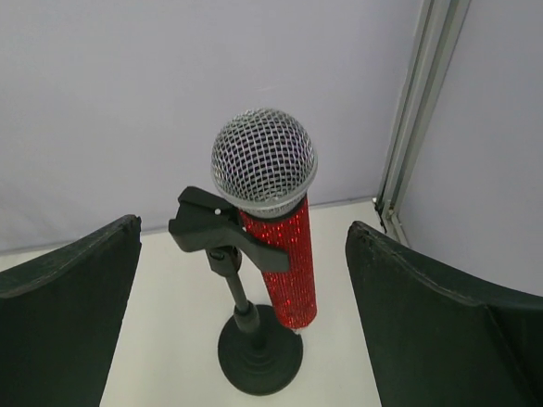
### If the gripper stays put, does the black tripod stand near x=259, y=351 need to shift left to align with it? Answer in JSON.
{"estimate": true}

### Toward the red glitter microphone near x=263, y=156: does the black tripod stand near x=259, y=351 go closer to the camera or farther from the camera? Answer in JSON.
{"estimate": "closer"}

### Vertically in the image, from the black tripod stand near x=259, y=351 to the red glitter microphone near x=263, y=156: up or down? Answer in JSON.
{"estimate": "up"}

